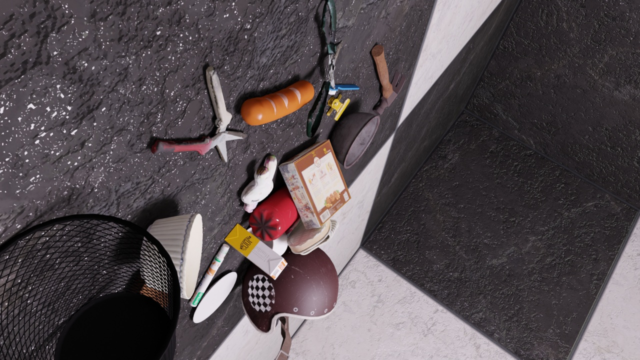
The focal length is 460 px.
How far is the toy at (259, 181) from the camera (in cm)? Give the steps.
Edges: (276, 159), (244, 209)
Real size ≈ 10.9 cm
Size in the image = sqrt((276 - 244)^2 + (209 - 159)^2) = 59 px
Depth = focal length * real size / size in the image = 460 * 10.9 / 59 = 85.0 cm
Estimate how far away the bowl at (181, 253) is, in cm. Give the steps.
Edges: (153, 221), (191, 296)
Real size ≈ 11.3 cm
Size in the image = sqrt((191 - 153)^2 + (296 - 221)^2) = 84 px
Depth = focal length * real size / size in the image = 460 * 11.3 / 84 = 61.9 cm
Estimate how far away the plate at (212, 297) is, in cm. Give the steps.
Edges: (236, 272), (193, 321)
Real size ≈ 14.4 cm
Size in the image = sqrt((236 - 193)^2 + (321 - 272)^2) = 65 px
Depth = focal length * real size / size in the image = 460 * 14.4 / 65 = 101.9 cm
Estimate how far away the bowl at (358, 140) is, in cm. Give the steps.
Edges: (376, 113), (344, 168)
Real size ≈ 15.0 cm
Size in the image = sqrt((376 - 344)^2 + (168 - 113)^2) = 64 px
Depth = focal length * real size / size in the image = 460 * 15.0 / 64 = 107.8 cm
